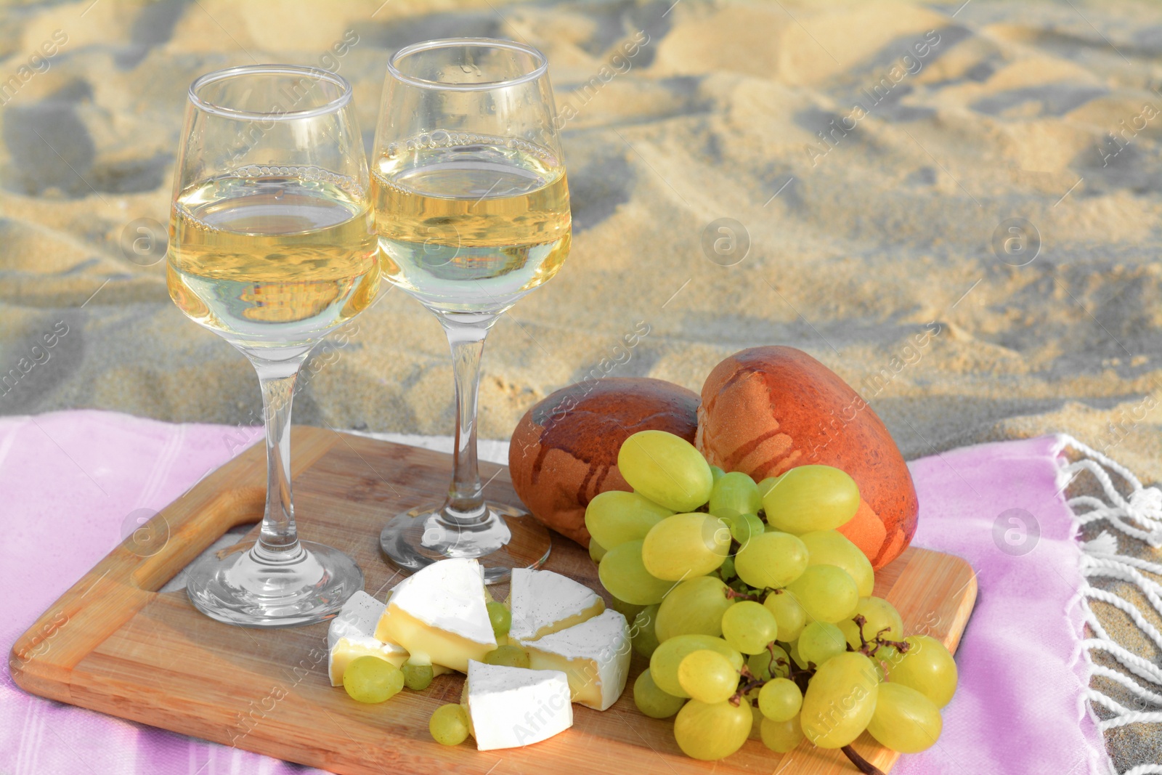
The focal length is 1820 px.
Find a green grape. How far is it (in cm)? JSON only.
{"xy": [839, 701], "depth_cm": 58.9}
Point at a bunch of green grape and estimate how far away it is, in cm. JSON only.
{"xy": [760, 608], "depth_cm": 60.2}
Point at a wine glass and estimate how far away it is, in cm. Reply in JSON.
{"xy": [273, 293], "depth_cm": 60.9}
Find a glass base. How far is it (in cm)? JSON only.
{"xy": [274, 586], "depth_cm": 69.3}
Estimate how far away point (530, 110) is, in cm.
66.4
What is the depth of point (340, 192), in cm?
62.5
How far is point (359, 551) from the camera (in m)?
0.733
